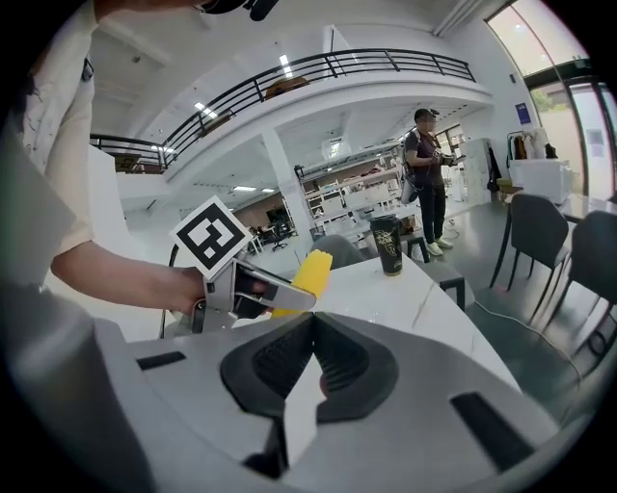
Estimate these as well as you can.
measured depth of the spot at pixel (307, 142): 3.32 m
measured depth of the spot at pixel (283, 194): 2.23 m
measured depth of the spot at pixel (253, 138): 1.98 m
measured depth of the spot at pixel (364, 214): 2.45 m
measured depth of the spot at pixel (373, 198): 2.24 m
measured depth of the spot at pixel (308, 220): 2.33 m
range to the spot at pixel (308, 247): 2.44 m
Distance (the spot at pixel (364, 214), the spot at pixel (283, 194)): 1.42 m
